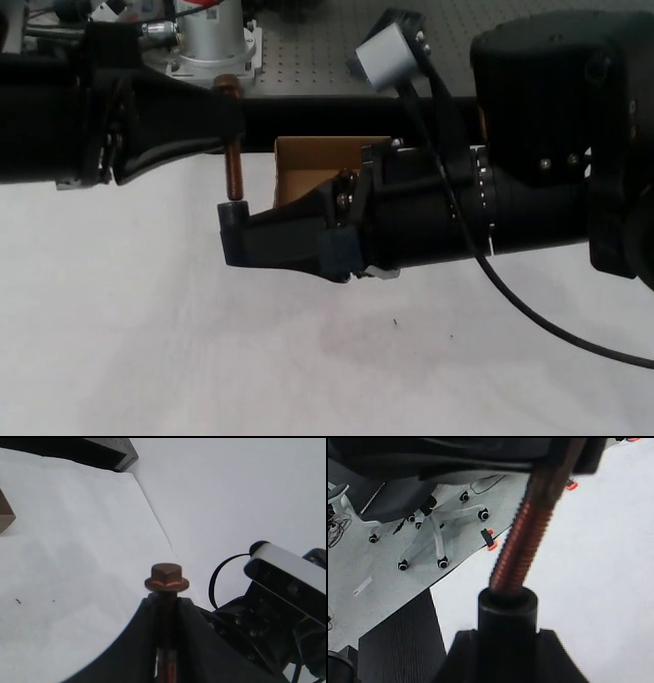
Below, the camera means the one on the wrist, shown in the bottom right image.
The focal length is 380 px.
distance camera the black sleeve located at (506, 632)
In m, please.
0.103
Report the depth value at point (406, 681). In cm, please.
55.3
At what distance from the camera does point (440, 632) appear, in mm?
577
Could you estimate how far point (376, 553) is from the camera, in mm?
2720
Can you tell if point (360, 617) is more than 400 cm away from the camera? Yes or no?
No.
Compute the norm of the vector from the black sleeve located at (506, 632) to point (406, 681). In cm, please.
49.0
